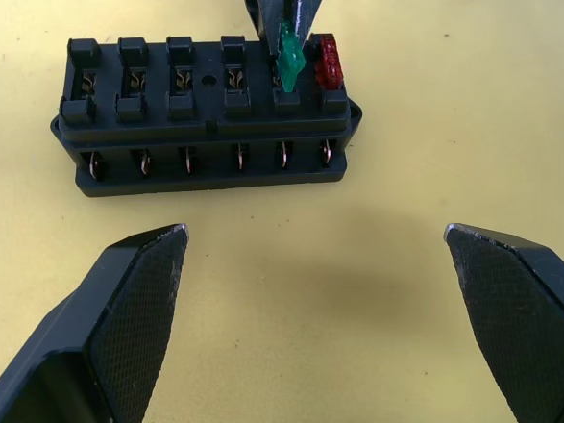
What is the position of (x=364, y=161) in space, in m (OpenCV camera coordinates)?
(0.032, -0.019, 0.148)

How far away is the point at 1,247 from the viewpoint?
4.88 inches

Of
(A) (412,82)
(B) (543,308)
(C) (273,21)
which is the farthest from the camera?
(A) (412,82)

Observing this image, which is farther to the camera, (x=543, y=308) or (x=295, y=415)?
(x=295, y=415)

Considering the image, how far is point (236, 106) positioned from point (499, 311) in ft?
0.29

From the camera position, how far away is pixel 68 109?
0.11m

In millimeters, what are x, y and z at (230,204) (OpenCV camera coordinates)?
(-19, -3, 139)

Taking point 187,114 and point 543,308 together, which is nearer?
point 543,308

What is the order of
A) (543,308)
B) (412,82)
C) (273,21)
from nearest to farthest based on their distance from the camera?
(543,308) < (273,21) < (412,82)

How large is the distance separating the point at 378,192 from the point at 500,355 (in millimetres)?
75

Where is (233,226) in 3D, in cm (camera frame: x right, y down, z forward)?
(-1.7, 0.5, 13.6)

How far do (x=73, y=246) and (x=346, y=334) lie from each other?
95 millimetres

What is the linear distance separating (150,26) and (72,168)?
7.4 cm

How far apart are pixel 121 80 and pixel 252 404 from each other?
11.1 cm

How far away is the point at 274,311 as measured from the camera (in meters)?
0.12

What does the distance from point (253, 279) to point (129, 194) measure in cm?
5.4

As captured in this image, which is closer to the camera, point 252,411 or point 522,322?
point 522,322

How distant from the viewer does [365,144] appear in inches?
5.97

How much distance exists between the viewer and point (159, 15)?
0.556 feet

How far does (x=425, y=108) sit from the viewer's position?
16.1 cm

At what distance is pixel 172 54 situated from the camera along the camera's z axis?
0.12 metres

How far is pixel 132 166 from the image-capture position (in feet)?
0.43

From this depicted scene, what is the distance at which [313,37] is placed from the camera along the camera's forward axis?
0.13m
